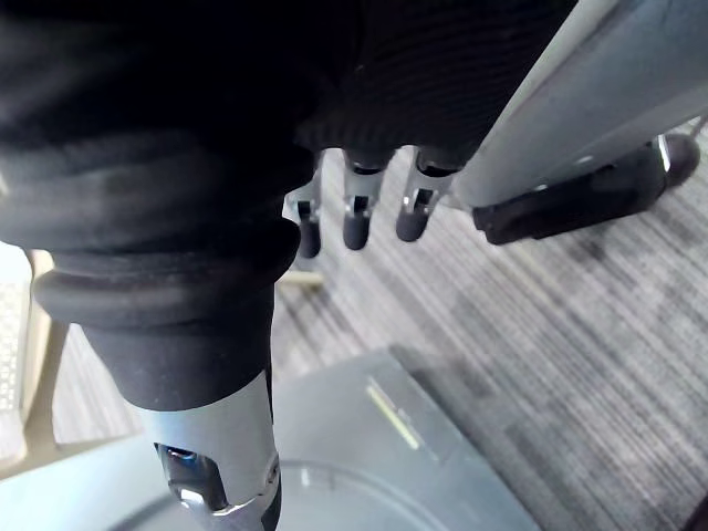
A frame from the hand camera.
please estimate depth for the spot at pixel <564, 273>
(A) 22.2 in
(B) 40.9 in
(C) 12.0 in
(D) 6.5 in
A
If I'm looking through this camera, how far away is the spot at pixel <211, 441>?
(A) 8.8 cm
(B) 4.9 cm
A
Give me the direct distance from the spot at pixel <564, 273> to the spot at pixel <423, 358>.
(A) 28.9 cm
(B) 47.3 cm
A
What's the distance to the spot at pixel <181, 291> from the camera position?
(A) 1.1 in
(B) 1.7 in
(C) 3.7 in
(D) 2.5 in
D
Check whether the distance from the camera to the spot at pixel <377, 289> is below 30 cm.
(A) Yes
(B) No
B
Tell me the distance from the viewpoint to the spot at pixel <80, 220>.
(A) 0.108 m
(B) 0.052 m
B
